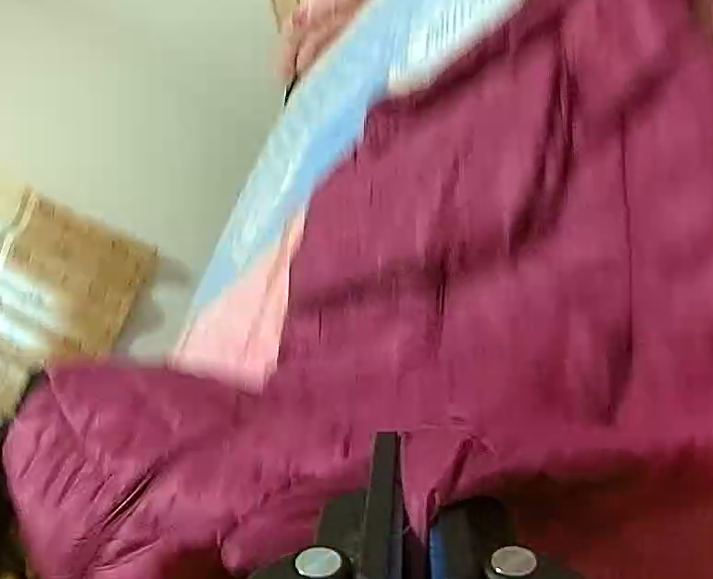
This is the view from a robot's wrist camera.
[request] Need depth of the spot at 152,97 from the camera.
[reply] About 250.4 cm from the camera.
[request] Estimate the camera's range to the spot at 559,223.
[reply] Around 25.8 cm.
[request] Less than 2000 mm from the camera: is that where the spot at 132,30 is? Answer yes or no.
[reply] No.
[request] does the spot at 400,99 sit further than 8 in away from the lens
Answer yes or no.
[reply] Yes.
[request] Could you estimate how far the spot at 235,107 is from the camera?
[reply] The depth is 275.1 cm.
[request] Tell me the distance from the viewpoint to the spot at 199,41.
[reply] The depth is 244.2 cm.
